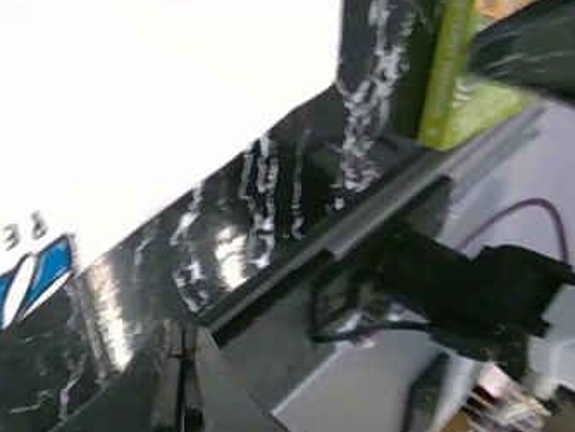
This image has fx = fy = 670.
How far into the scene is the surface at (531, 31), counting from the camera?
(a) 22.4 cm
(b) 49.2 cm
a
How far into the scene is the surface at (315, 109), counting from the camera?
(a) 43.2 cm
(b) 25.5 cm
a
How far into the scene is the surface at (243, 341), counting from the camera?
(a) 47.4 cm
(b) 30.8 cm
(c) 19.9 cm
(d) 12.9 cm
a
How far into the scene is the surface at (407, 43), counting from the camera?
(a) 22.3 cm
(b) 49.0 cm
b
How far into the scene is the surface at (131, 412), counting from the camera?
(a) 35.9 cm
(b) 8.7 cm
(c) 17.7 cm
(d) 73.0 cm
b
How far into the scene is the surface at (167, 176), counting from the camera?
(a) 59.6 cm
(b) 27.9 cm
b
